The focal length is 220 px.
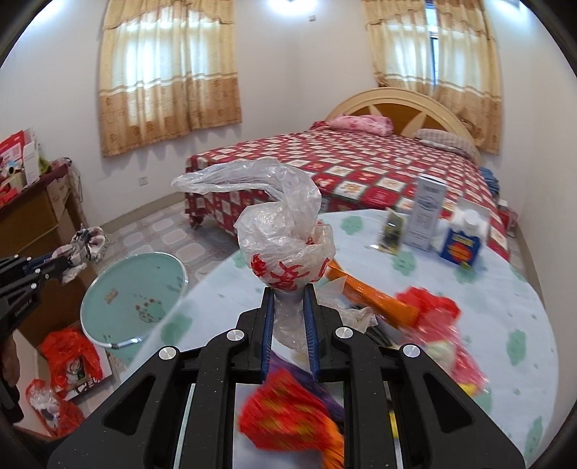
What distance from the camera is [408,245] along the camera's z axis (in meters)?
0.371

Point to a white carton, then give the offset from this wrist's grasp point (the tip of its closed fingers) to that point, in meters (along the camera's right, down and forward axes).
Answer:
[427,217], offset (0.245, -0.071, 0.198)

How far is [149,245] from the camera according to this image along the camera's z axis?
4.863ft

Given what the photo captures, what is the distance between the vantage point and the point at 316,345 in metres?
0.074

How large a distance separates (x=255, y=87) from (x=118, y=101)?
5.276 ft

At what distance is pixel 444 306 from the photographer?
8.06 inches

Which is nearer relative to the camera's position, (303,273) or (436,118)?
(303,273)

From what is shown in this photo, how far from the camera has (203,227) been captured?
166.7 cm

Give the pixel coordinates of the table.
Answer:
(505,325)

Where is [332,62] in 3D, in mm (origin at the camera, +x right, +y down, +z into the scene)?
(593, -2195, 2133)

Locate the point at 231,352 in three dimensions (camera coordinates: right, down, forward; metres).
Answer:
(-0.019, 0.040, 0.068)

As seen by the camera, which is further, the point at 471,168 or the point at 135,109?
the point at 135,109

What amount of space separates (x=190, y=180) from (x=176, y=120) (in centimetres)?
215.5

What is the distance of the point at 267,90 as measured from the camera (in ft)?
7.773

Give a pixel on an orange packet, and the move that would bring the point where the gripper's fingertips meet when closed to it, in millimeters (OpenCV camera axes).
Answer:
(379, 299), offset (104, 34, 99)

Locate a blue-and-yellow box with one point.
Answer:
[462, 249]

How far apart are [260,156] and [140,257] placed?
79.5cm

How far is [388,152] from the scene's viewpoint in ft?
3.758

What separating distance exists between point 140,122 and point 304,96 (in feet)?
7.028

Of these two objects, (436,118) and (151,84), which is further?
(436,118)

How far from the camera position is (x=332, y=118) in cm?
248.0
